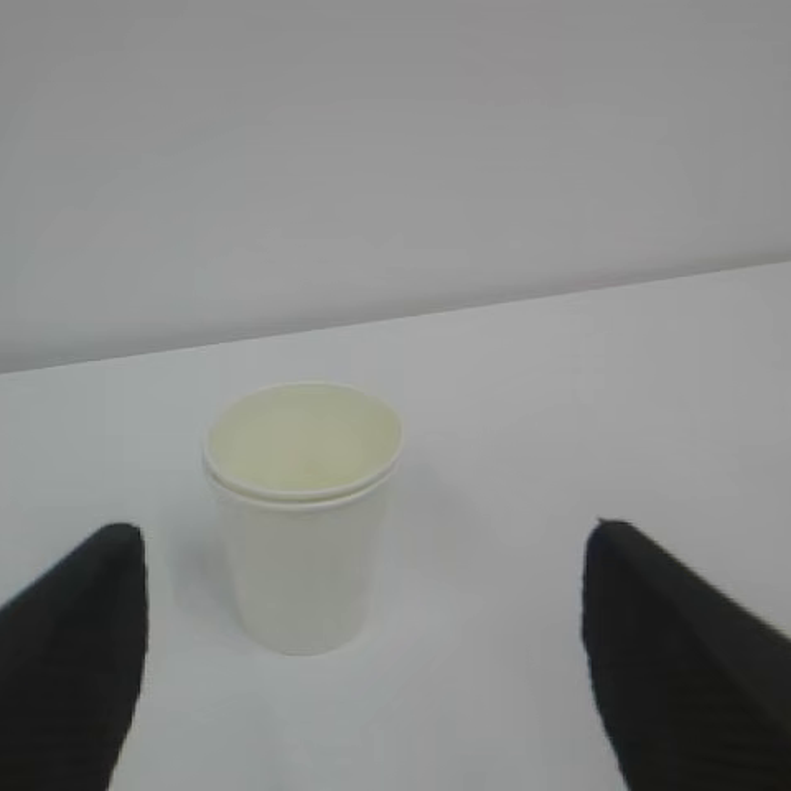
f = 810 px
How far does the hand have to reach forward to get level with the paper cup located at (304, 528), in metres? 0.132 m
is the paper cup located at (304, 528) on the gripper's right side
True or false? false
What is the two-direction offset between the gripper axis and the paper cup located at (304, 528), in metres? left by 0.019 m; down by 0.074 m
